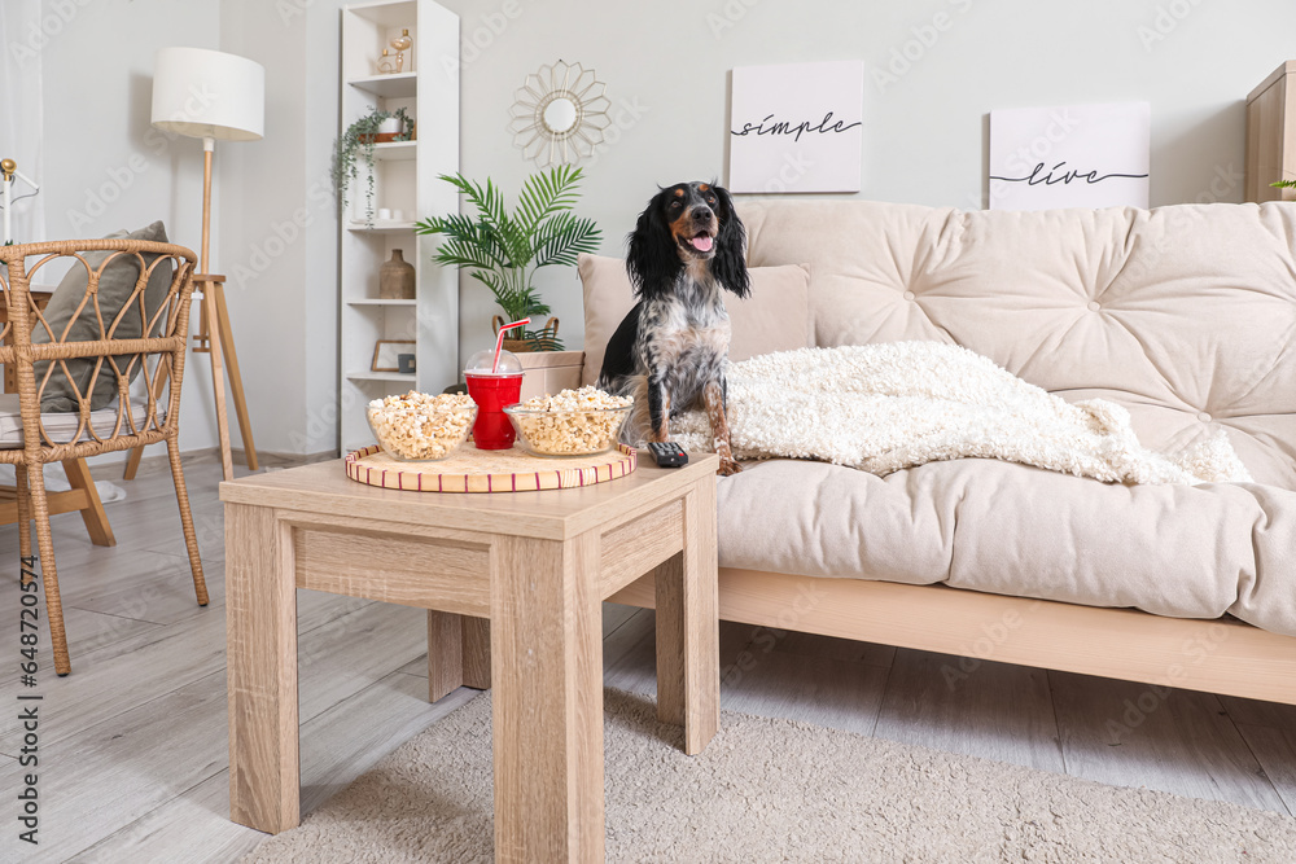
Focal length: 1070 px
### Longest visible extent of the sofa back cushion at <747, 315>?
1.6 feet

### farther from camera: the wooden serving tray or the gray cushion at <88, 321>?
the gray cushion

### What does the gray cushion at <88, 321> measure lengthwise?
1.4 feet

